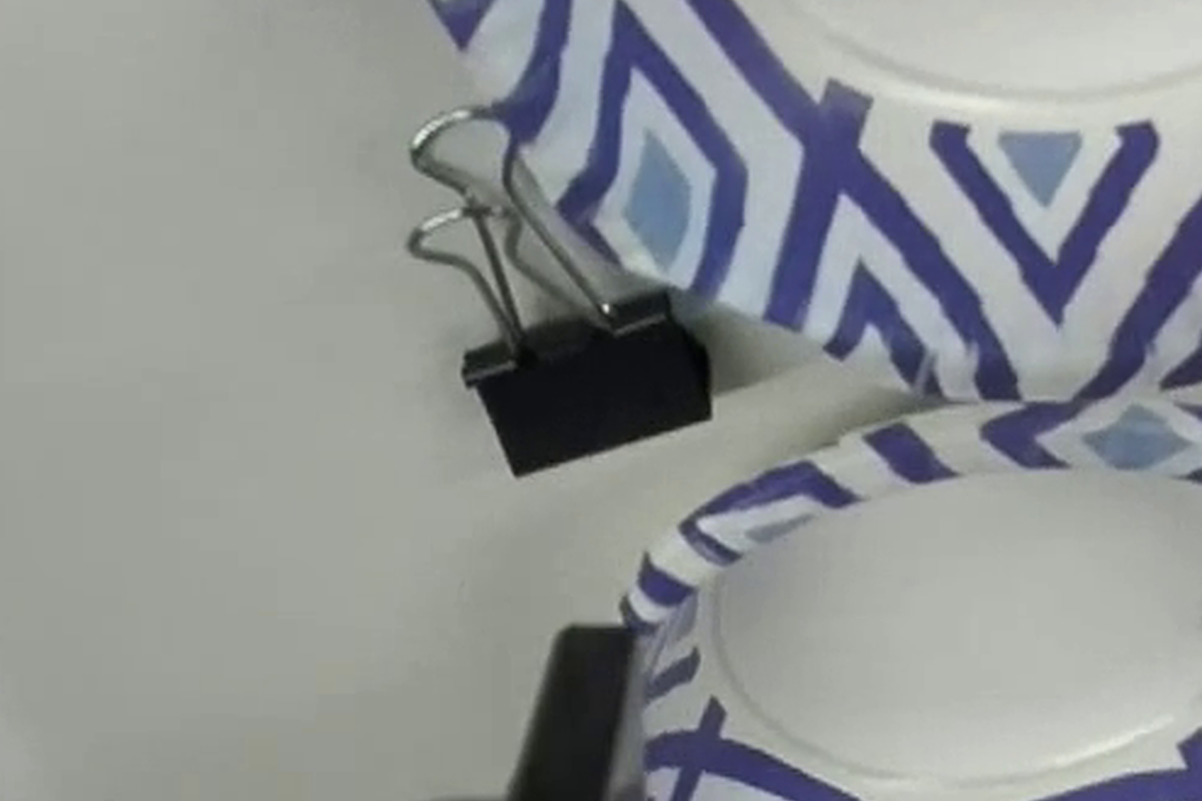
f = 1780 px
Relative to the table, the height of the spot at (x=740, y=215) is 2.9 cm.
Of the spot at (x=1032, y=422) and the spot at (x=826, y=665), the spot at (x=1032, y=422) is higher.
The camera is 20.6 cm above the table.
